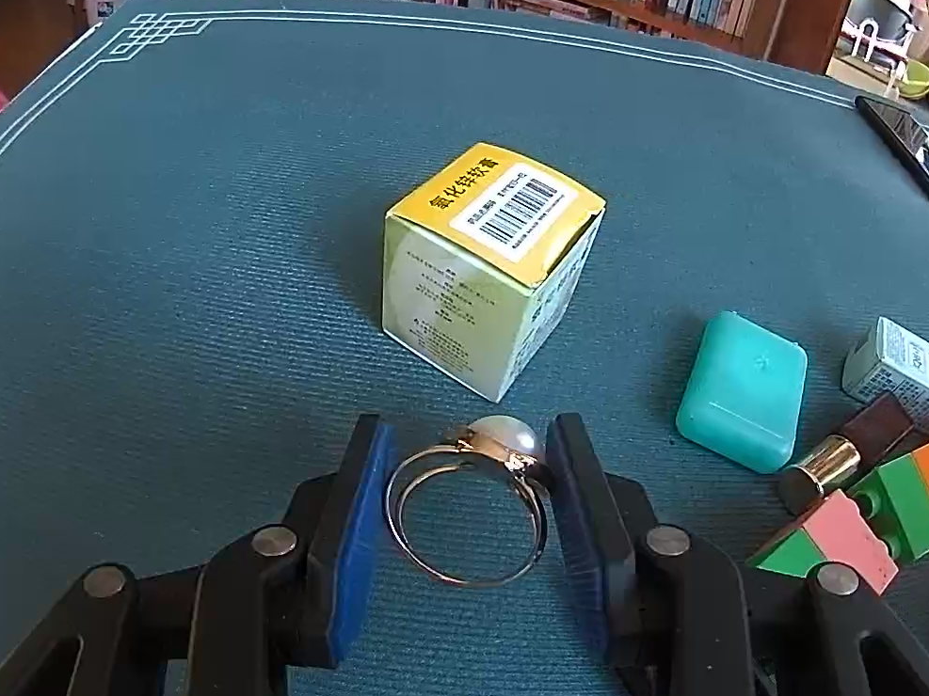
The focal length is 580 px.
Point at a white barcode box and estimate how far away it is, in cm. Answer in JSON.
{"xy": [486, 247], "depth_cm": 13.7}
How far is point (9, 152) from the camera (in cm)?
23.2
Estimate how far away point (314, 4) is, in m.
0.389
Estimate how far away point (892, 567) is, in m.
0.107
